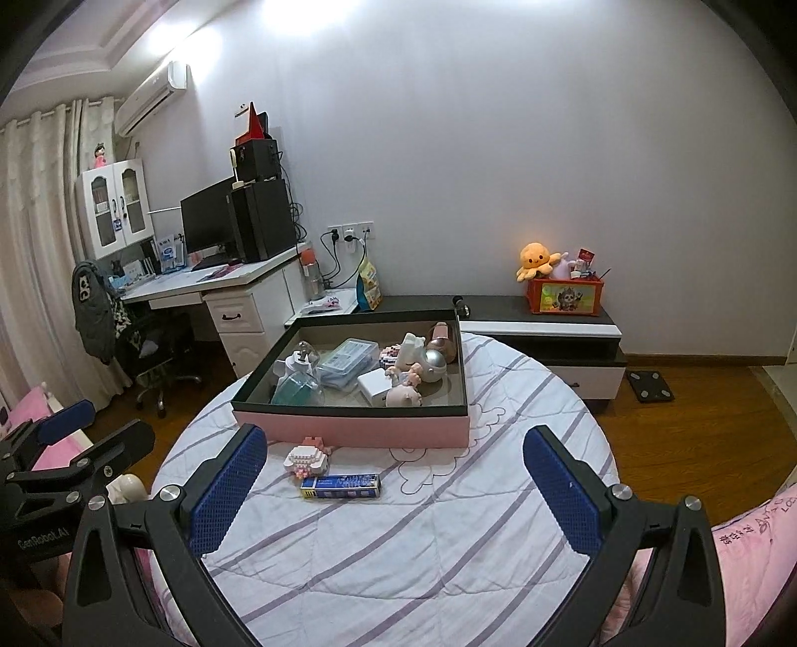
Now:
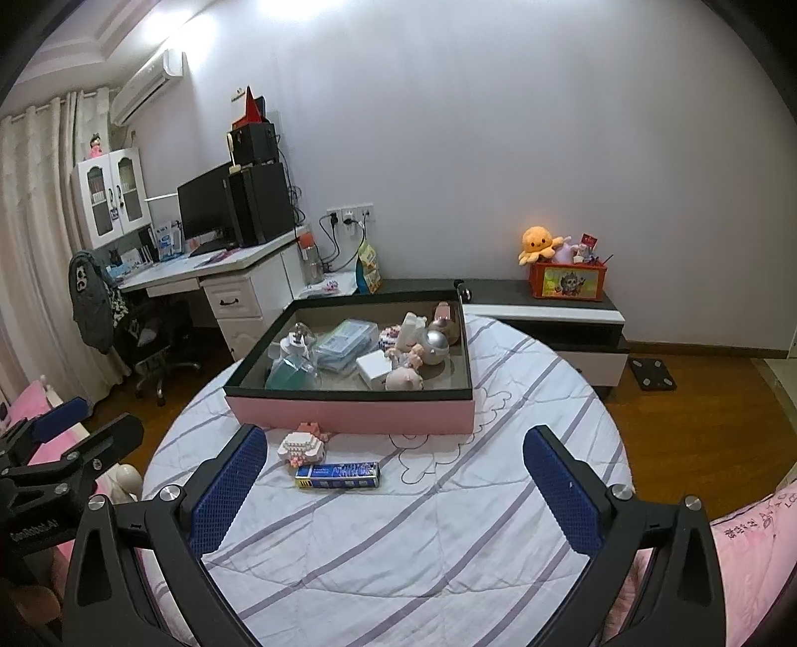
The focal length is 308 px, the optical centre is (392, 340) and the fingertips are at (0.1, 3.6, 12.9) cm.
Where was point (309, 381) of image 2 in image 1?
[313, 397]
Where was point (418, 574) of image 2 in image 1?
[416, 578]
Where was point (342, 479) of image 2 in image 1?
[345, 490]
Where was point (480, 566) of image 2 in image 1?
[474, 570]
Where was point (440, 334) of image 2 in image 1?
[438, 353]
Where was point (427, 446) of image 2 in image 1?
[425, 459]
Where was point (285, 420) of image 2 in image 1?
[291, 434]
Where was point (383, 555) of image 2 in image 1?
[383, 560]
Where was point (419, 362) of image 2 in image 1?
[418, 380]
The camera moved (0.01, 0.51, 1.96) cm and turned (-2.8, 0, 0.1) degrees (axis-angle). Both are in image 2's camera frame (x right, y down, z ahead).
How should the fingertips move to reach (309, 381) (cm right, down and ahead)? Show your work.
Same point in image 1: (313, 397)
Lens distortion: small
Without the rotation = (313, 397) rotated by (2.8, 0, -0.1) degrees = (314, 382)
Disparity in x = 314 - 309 = 5 px, too small to triangulate
Depth by eye ≈ 35.1 cm
Right of the camera ≈ -9.8 cm
Down from the camera ≈ 4.8 cm
Offset = (right, down, depth) - fingertips = (-9.8, 4.8, 35.1) - (0.1, 3.6, 12.9) = (-9.9, 1.2, 22.2) cm
Between the fingers? no
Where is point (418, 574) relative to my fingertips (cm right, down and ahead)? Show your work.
Same point in image 1: (416, 578)
Lens distortion: too large to triangulate
Depth by eye ≈ 18.1 cm
Right of the camera ≈ 1.9 cm
Down from the camera ≈ 17.5 cm
Offset = (right, down, depth) - fingertips = (1.9, 17.5, 18.1) - (0.1, 3.6, 12.9) = (1.8, 13.9, 5.2) cm
Between the fingers? no
